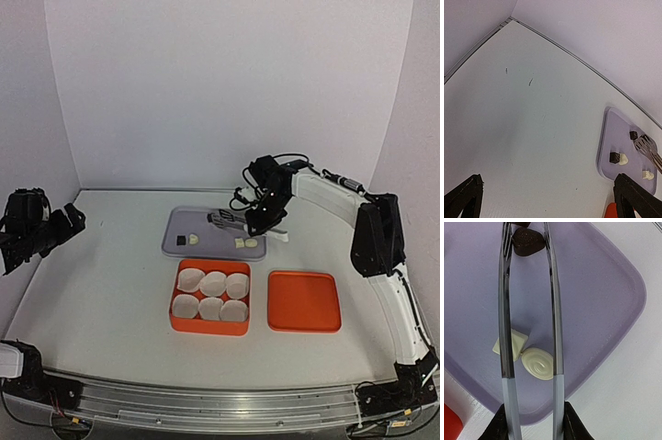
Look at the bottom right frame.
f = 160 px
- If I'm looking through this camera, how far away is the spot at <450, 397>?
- I'd say 14.5 cm.
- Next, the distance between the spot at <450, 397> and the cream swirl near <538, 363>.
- ~11.7 cm
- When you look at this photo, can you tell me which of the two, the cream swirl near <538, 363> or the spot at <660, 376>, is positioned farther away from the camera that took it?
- Looks like the spot at <660, 376>.
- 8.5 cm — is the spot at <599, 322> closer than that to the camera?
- No.
